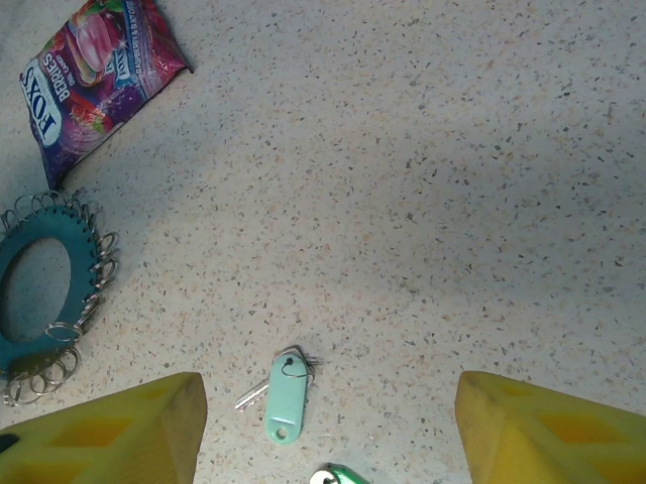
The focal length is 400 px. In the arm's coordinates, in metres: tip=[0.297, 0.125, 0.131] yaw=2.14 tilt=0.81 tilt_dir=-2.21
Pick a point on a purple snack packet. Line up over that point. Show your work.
Purple snack packet: pixel (86, 71)
Where the gripper would land: (413, 375)
Offset right in the picture ≈ -0.240 m
Offset up in the picture ≈ 0.233 m
Picture right, in the arm's axes = (cos(yaw), sin(yaw)) = (cos(2.14), sin(2.14)) = (-0.539, 0.842)
Picture up, in the arm's axes = (-sin(yaw), cos(yaw)) = (-0.842, -0.539)
Move = offset right * picture right + offset up * picture up = -0.240 * (-0.539, 0.842) + 0.233 * (-0.842, -0.539) = (-0.067, -0.328) m
Goal = tip + move = (0.297, 0.125) + (-0.067, -0.328) = (0.230, -0.203) m
Length of the move = sqrt((-0.067)^2 + (-0.328)^2) = 0.335 m
Already lined up (within 0.02 m)? 0.335 >= 0.02, so no
